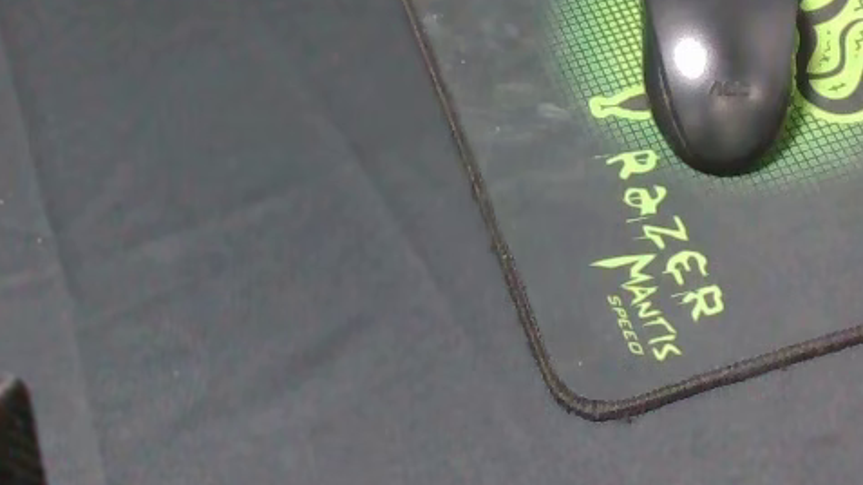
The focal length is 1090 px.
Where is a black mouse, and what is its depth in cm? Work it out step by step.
Position in the image: (715, 47)
Edge pixels: (644, 53), (794, 43)
Span in the image = √((794 - 644)² + (53 - 43)²) = 150 px
Physical span ≈ 5.3 cm
Distance from the camera = focal length × physical span / span in the image = 1090 × 5.3 / 150 = 38.5 cm
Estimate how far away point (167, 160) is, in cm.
42.2
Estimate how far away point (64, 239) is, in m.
0.41
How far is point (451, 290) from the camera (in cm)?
38.6
